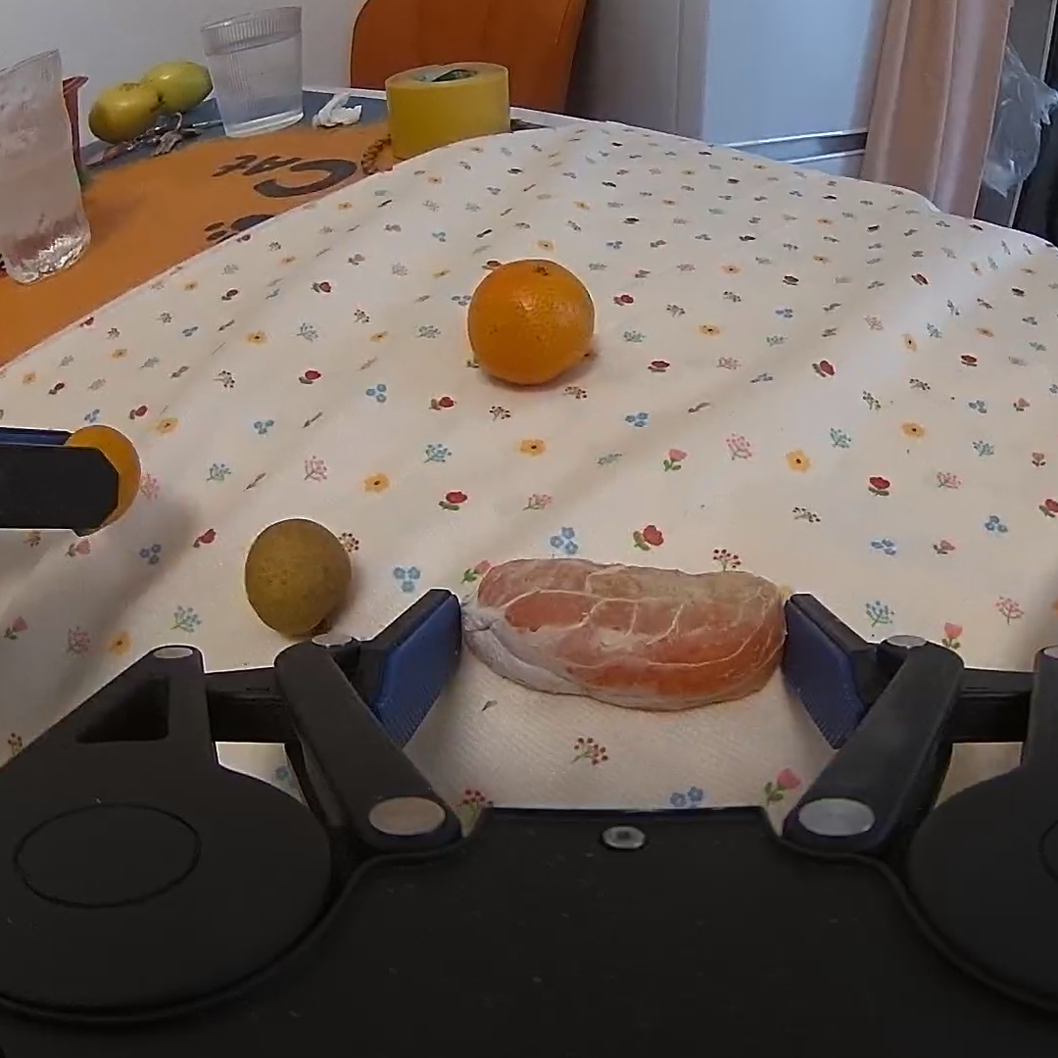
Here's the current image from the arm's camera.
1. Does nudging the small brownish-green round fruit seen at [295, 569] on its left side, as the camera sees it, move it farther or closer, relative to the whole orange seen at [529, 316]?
closer
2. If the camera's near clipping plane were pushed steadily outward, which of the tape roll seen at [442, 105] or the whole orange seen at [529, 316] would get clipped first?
the whole orange
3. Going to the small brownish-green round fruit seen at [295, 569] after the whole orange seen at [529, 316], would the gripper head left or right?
left
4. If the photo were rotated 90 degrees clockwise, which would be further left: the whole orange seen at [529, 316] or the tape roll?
the whole orange
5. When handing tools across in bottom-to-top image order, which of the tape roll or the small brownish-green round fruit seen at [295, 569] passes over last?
the tape roll
